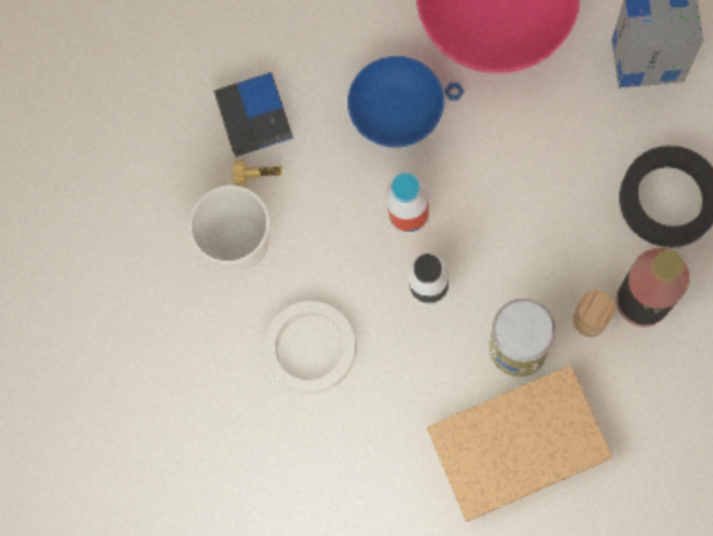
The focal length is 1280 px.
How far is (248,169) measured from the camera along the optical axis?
4.859 ft

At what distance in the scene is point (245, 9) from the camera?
1.547 m

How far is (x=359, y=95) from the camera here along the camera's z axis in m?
1.494

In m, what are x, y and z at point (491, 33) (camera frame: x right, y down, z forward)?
(0.161, -0.279, 1.512)

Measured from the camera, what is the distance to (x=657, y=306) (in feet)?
4.298

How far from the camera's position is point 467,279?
4.766 feet

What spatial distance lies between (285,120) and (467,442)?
0.425 meters

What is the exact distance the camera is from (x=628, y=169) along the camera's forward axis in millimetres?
1442

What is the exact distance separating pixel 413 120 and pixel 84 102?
0.392 meters

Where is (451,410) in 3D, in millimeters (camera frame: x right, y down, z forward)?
(105, 157, 1422)

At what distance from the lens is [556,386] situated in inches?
54.32

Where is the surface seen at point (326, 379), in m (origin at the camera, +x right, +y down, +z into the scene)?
(-0.032, 0.122, 1.416)

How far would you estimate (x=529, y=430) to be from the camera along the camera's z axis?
1372mm

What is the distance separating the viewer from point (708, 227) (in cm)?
142.0
